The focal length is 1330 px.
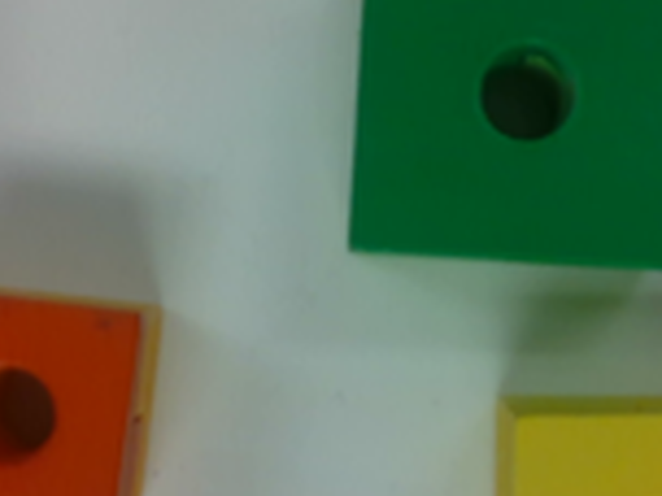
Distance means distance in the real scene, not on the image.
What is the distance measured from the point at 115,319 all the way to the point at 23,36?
0.063 meters

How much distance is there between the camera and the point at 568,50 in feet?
0.743

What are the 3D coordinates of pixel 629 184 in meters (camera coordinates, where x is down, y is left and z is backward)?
(-0.011, -0.051, -0.226)

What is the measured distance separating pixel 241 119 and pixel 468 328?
5.9 cm

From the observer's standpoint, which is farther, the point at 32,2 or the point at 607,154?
the point at 32,2

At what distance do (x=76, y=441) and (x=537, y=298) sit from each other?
0.091m

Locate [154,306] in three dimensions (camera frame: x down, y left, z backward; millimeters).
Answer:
(11, 33, -253)

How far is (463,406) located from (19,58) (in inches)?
4.21

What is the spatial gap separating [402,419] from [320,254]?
3.6 cm

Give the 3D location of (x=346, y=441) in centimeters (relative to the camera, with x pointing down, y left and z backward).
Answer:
(3.7, -0.3, -25.6)

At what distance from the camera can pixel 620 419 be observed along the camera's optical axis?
227 millimetres

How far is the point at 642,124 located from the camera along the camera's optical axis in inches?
8.91

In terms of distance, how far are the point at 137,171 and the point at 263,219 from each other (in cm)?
2.5

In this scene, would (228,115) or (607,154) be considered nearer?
(607,154)

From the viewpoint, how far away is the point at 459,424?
0.256m

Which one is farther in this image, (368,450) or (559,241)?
(368,450)

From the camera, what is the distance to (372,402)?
25.6cm

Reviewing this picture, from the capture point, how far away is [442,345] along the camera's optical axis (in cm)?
25.6

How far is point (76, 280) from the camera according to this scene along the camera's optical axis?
257 millimetres

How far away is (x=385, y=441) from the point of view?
10.09 inches

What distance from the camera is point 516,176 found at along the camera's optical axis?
0.227 meters
